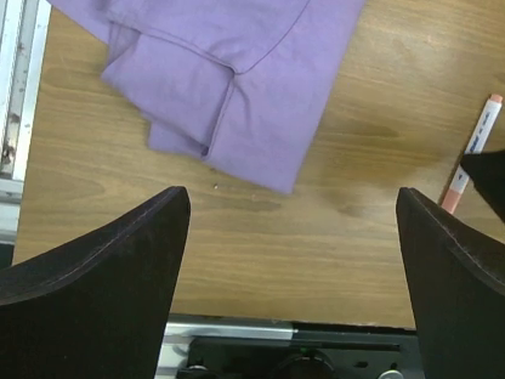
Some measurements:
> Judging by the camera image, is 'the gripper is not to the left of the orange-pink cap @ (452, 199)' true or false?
False
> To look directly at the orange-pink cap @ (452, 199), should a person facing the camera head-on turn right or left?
Left
